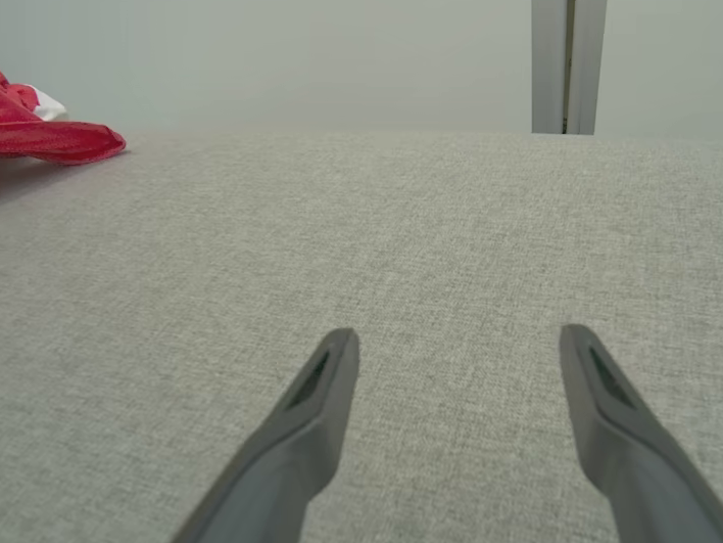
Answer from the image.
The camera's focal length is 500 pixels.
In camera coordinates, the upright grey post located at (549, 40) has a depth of 54.3 cm.
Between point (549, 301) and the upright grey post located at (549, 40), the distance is 48.0 cm.
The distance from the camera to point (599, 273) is 17.5 cm.
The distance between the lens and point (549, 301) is 16.9 cm.
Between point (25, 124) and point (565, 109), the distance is 51.9 cm.
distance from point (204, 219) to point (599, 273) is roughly 19.3 cm
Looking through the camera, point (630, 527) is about 6.5 cm away.
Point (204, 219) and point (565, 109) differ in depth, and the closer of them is point (204, 219).
